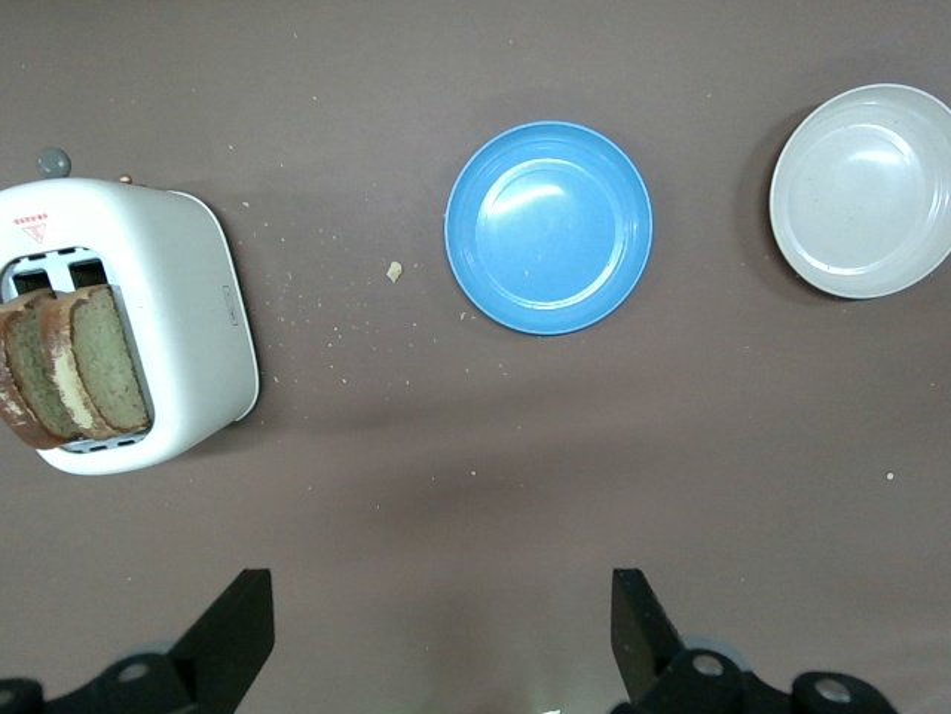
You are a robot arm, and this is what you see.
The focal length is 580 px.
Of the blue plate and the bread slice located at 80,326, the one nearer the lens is the bread slice.
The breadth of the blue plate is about 19.9 centimeters.
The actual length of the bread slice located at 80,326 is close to 10.1 centimeters.
